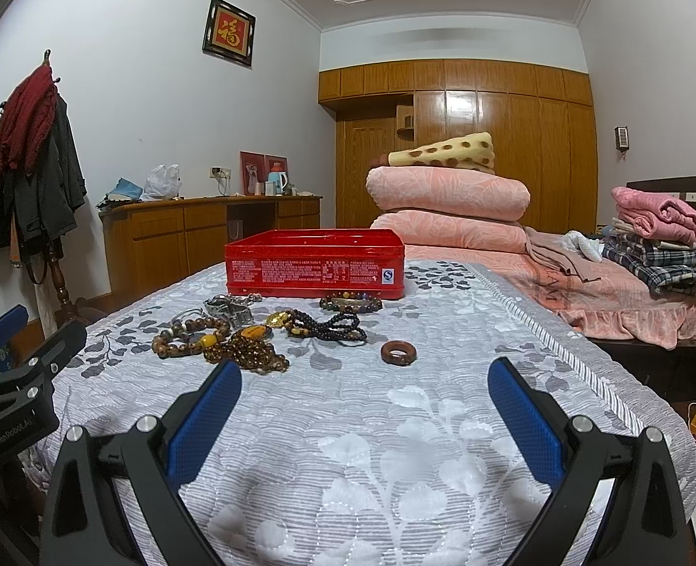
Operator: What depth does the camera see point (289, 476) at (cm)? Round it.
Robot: 12 cm
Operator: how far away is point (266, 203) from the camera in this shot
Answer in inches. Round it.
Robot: 96 in
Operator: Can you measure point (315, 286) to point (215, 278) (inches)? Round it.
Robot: 8 in
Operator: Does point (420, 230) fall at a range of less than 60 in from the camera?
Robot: yes
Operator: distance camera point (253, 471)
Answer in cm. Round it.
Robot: 12 cm
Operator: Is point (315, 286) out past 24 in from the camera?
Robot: no
